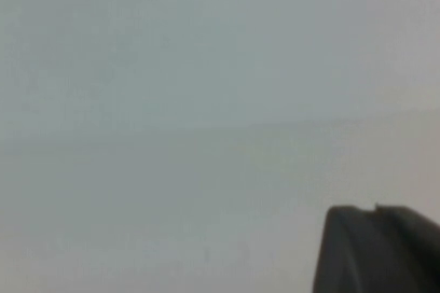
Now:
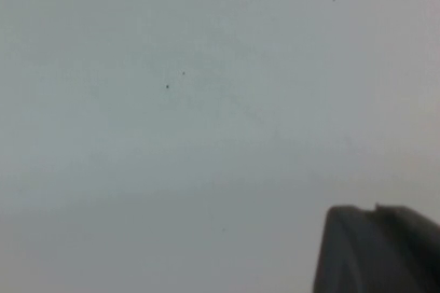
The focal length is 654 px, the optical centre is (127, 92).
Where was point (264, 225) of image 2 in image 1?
out of view
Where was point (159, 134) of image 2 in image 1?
out of view
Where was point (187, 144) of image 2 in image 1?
out of view
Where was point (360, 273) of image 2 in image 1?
on the gripper
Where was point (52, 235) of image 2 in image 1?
out of view
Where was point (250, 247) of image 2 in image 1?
out of view
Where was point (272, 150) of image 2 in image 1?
out of view
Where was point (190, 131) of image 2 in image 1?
out of view
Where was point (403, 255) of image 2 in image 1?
on the gripper
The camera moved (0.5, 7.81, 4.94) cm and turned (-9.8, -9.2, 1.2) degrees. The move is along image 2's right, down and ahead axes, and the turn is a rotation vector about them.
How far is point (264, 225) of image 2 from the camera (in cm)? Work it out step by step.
In image 1: out of view, so can't triangulate
Estimated depth ≈ 26.8 cm
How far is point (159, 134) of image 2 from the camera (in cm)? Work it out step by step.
In image 1: out of view, so can't triangulate
Estimated depth ≈ 31.5 cm
